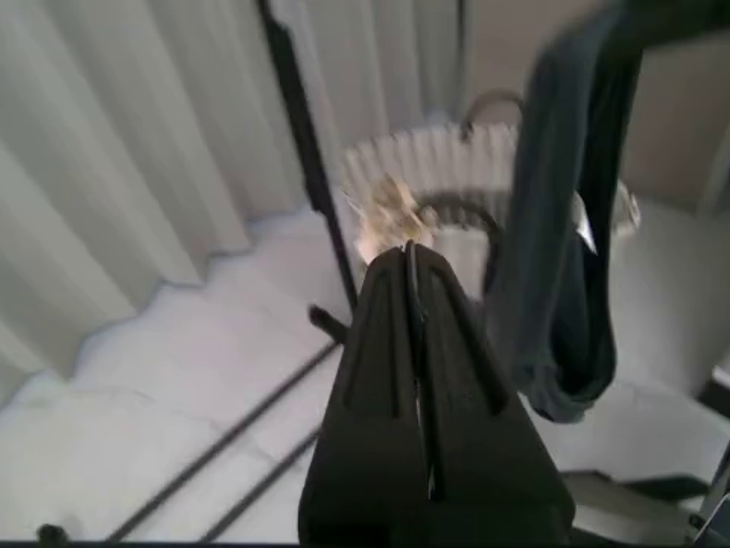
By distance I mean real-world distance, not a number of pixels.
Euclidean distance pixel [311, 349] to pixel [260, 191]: 0.57 m
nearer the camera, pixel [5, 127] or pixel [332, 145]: pixel [5, 127]
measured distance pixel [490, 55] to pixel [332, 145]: 0.57 m
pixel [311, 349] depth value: 1.23 m
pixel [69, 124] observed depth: 1.08 m
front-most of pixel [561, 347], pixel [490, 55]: pixel [561, 347]
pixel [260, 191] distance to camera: 1.53 m
